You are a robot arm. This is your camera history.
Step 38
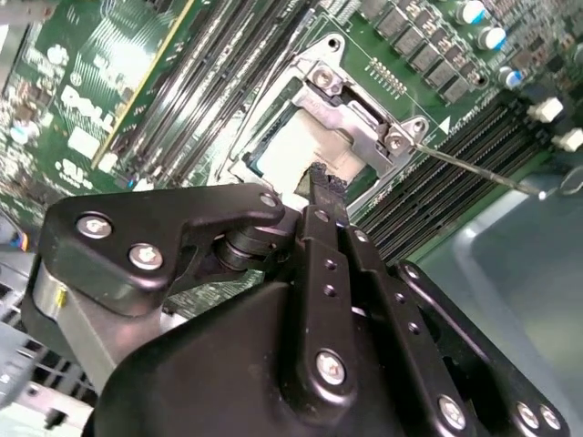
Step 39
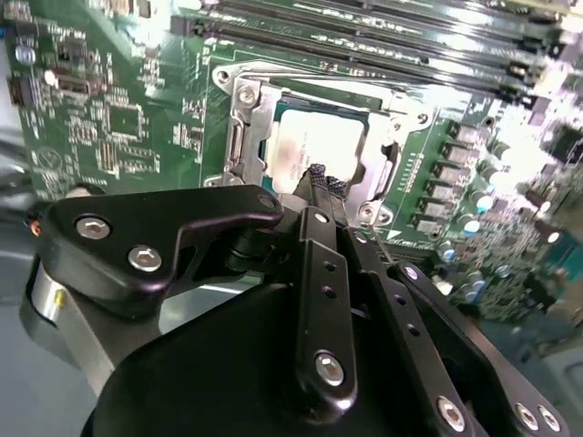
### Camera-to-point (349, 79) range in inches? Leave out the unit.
6.3

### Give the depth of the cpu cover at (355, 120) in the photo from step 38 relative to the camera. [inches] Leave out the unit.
6.3

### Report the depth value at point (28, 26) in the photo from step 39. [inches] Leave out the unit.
6.0

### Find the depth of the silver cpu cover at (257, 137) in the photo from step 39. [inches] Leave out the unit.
6.7

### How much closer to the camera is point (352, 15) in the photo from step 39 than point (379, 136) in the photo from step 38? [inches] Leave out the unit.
1.1

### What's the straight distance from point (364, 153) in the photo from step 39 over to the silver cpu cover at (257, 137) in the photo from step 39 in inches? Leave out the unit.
2.0

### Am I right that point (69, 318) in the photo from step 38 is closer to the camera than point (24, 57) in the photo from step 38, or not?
Yes

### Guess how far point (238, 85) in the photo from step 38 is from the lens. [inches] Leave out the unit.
6.5

